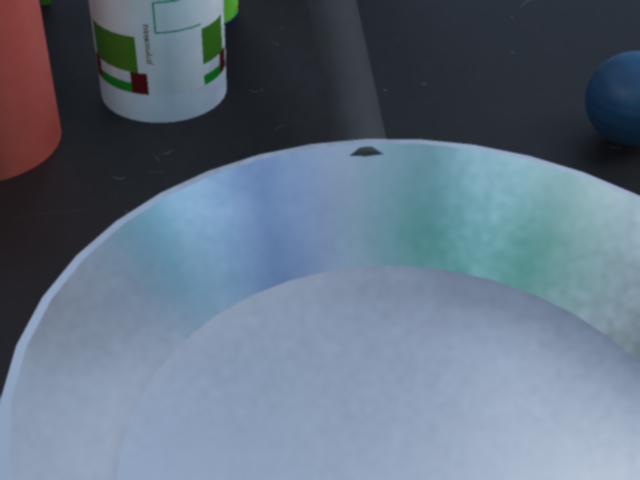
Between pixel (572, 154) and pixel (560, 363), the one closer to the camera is pixel (560, 363).
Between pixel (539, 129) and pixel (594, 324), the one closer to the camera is pixel (594, 324).
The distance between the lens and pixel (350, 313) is 14.1 inches.
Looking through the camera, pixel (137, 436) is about 12.3 inches away.
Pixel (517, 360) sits 13.5 inches from the camera.
